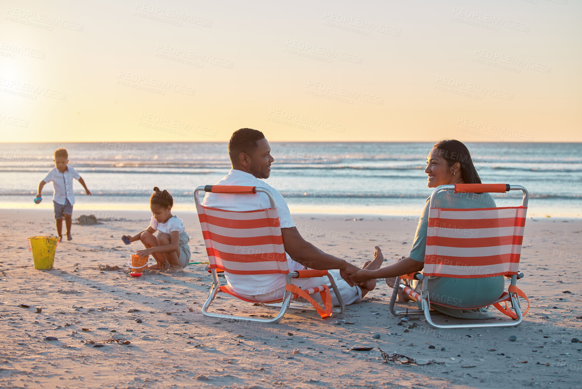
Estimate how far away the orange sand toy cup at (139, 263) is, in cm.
553.5
